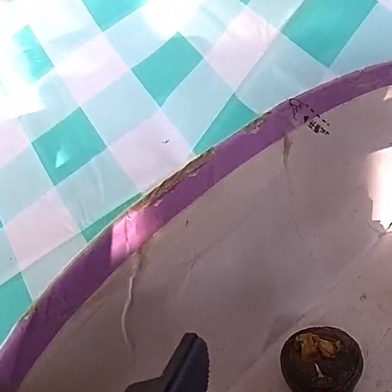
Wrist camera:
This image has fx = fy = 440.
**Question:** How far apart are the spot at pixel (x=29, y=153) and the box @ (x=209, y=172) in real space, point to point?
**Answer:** 27.3 centimeters.

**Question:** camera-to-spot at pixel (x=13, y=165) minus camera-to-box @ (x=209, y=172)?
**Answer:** 21.7 centimeters.

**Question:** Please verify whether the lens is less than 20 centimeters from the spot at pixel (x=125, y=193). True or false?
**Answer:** False.

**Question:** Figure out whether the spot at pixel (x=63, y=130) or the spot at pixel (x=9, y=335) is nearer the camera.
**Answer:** The spot at pixel (x=9, y=335).

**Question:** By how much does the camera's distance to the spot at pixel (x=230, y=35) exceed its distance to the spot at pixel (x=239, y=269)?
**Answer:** 15.0 centimeters.

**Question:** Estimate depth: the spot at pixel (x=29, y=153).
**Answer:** 38.1 centimeters.

